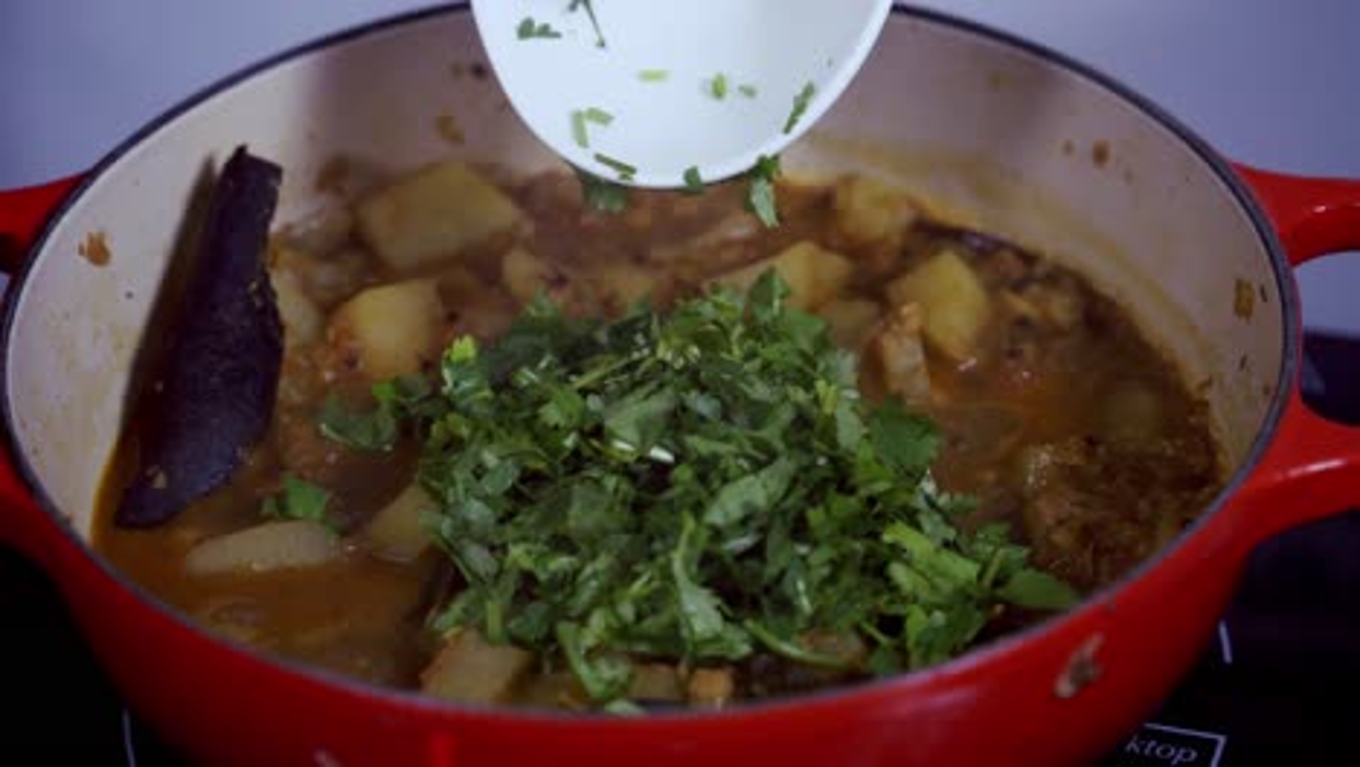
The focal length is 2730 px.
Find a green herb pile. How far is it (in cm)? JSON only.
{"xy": [695, 495], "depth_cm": 49.0}
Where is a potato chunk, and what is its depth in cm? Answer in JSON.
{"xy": [434, 216], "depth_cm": 62.1}
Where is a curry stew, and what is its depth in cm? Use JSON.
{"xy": [533, 242], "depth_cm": 61.9}
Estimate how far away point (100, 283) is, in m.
0.558
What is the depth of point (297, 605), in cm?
52.3
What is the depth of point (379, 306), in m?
0.588
